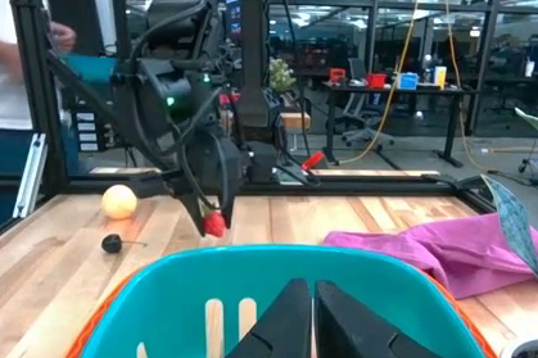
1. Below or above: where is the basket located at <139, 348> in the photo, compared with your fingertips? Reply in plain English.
In the photo, the basket located at <139, 348> is below the fingertips.
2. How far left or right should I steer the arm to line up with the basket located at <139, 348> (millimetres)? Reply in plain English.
Laterally, the basket located at <139, 348> lies away from the gripper tips by 109 mm left.
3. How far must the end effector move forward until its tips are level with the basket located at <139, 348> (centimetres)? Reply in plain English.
The approach depth from the fingertips to the basket located at <139, 348> is about 14.7 cm.
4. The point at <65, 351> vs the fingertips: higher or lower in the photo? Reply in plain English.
In the photo, the point at <65, 351> appears lower than the fingertips.
